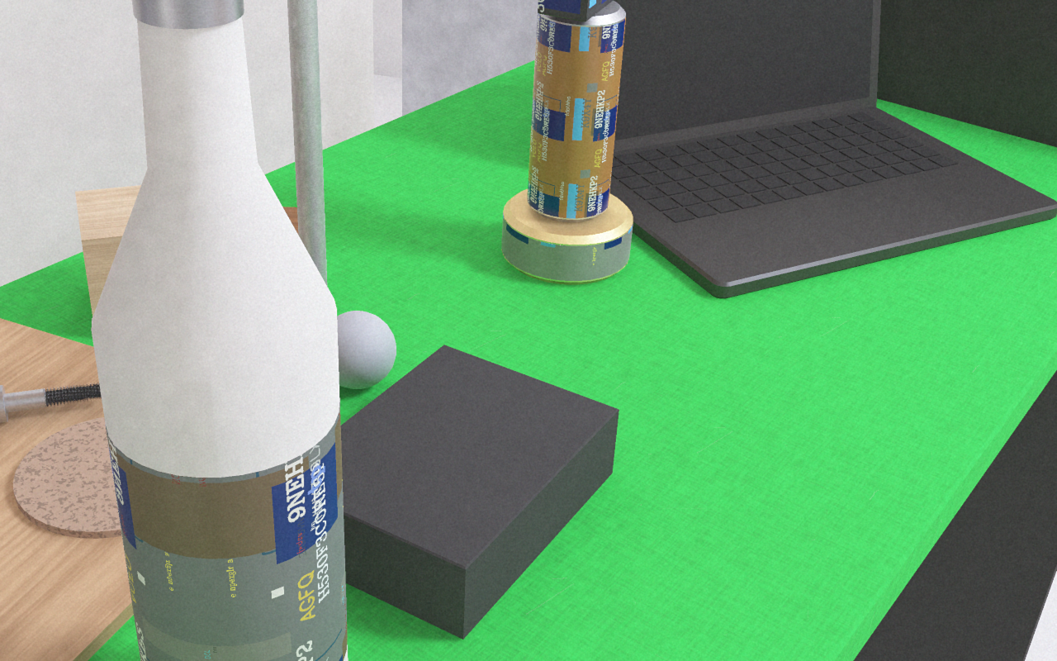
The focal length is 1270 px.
From where the camera stands, is the ball located at (363,349) or the laptop located at (784,147) closer? -> the ball
Which is the more faraway one, the spot at pixel (703,191) or the bolt located at (44,398)? -> the spot at pixel (703,191)
Taking depth into account, what's the distance between the spot at pixel (280,491) and the bolt located at (44,398)? Roughly is fine. Say it as you would aloud. -> twenty-nine centimetres
Find the distance between the spot at pixel (334,359) and the camera. Roughly is fine. Say it as you would aloud. -> forty-one centimetres
Is the spot at pixel (280,491) more in the foreground than the box located at (465,483)? (yes/no) -> yes
Find the depth of the spot at pixel (348,568). Roughly is fine. Say it as you would aloud. -> fifty-six centimetres
Estimate the depth separation of the spot at pixel (959,213) relative to the spot at pixel (6,634). Roughly is fine. Say it as you would aloud. -> thirty-eight centimetres
